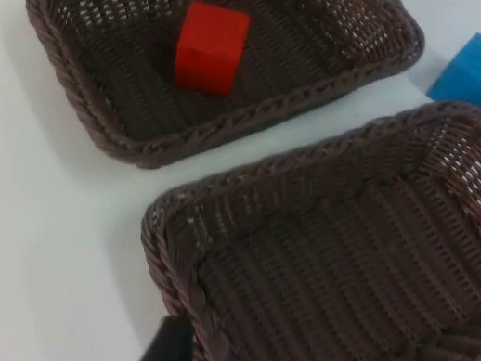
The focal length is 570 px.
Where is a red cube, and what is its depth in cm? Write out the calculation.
Pixel: (214, 30)
Endpoints: (199, 89), (220, 7)
Span in the image = √((220 − 199)² + (89 − 7)²) = 85 px
Actual span ≈ 6.7 cm
Distance = focal length × actual span ÷ span in the image = 570 × 6.7 ÷ 85 = 44.9 cm
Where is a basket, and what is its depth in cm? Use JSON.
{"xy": [330, 32], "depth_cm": 53.3}
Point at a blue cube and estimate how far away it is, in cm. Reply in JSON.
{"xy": [466, 81], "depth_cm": 49.5}
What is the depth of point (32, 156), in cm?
46.2
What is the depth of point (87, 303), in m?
0.41
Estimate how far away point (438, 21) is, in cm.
58.3
